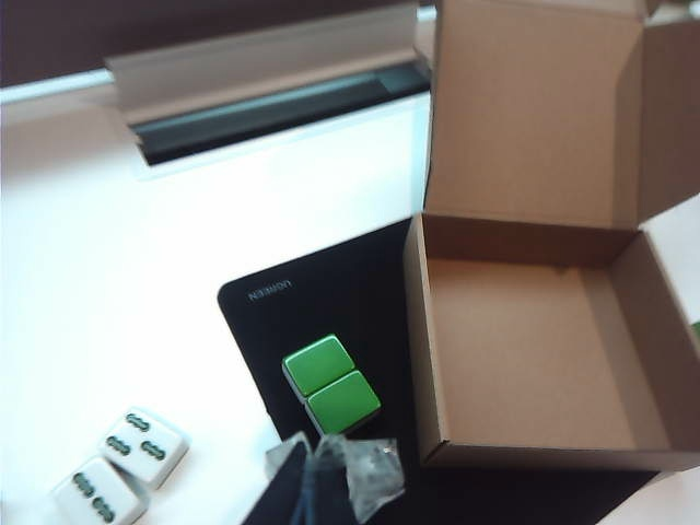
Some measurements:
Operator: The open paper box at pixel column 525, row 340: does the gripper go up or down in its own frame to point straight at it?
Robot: Down
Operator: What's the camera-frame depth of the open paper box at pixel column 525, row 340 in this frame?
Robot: 41.4 cm
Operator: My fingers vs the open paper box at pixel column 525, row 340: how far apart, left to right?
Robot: Right: 14.5 cm
